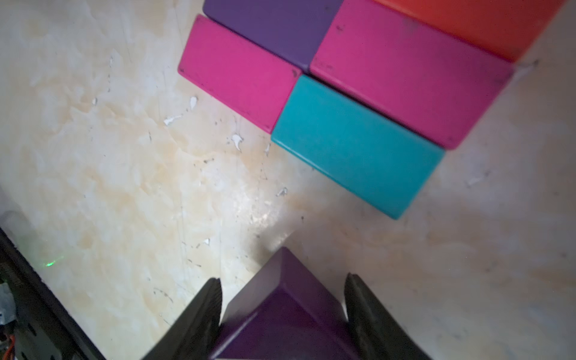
Query: Work out how far the surface at x=392, y=91 is from the surface at x=359, y=322. Reply in plain English.
Result: The surface at x=359, y=322 lies at a distance from the surface at x=392, y=91 of about 7.5 cm.
Query: Between the surface at x=506, y=18 and the surface at x=206, y=37, how far is it? Reply in plain English.
Result: The direct distance between the surface at x=206, y=37 and the surface at x=506, y=18 works out to 11.1 cm.
Query: How far does the surface at x=415, y=303 sit from the surface at x=89, y=321? Reply in plain English.
Result: From the surface at x=89, y=321 to the surface at x=415, y=303 it is 25.3 cm.
Query: Which one is closer to the lens, the surface at x=506, y=18 or the surface at x=206, y=37, in this image? Reply in plain English.
Result: Of the surface at x=506, y=18 and the surface at x=206, y=37, the shallower in depth is the surface at x=506, y=18.
Query: how far away is the surface at x=89, y=321 from the camera in this shot
Reply in plain English.
Result: Along the camera's viewing axis, the surface at x=89, y=321 is 17.7 cm out.
Query: Guess how far the surface at x=415, y=303 is from the lens. Reply in plain English.
Result: The distance between the lens and the surface at x=415, y=303 is 9.1 cm.
Query: What is the distance between the camera and the surface at x=376, y=120? Reply in plain English.
Result: The range from the camera to the surface at x=376, y=120 is 7.7 cm.
